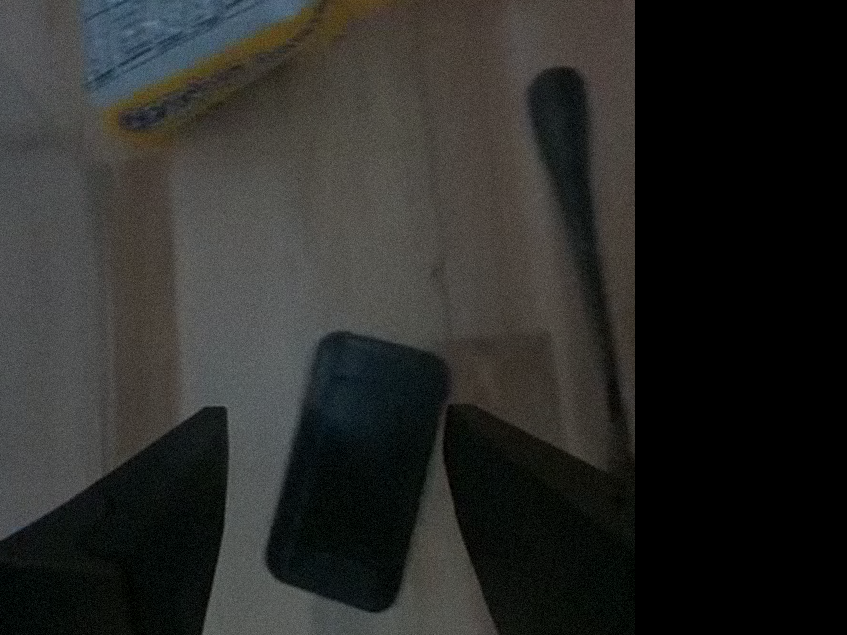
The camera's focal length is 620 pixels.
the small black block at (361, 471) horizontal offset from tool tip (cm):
0.5 to the right
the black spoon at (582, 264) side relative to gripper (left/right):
right
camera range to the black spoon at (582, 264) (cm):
20.7
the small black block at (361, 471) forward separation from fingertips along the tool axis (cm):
1.8
